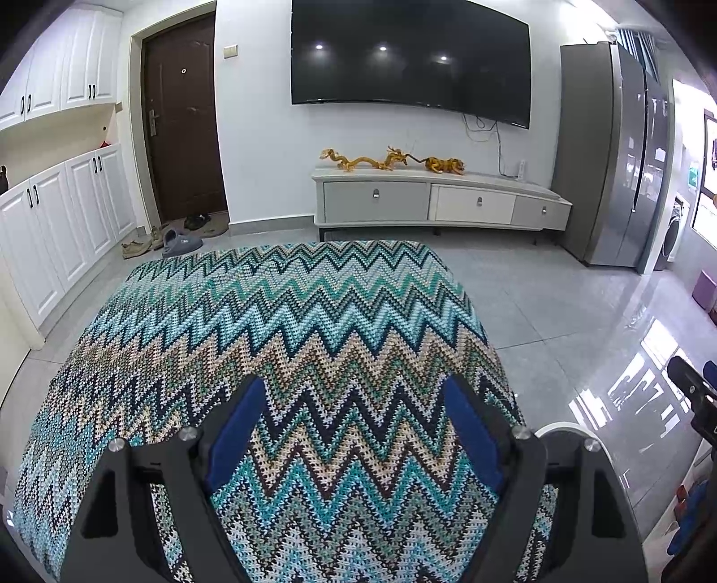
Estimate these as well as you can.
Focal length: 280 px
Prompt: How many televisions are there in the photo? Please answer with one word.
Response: One

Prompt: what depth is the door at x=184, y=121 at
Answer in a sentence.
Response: From the lens, the door at x=184, y=121 is about 161.9 centimetres away.

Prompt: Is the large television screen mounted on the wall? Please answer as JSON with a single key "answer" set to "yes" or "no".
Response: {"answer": "yes"}

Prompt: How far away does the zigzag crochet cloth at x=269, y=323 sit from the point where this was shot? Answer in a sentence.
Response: From the viewpoint of this photo, the zigzag crochet cloth at x=269, y=323 is 31.3 centimetres away.

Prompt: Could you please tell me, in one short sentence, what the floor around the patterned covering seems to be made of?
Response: The floor seems to be made of glossy grey tiles.

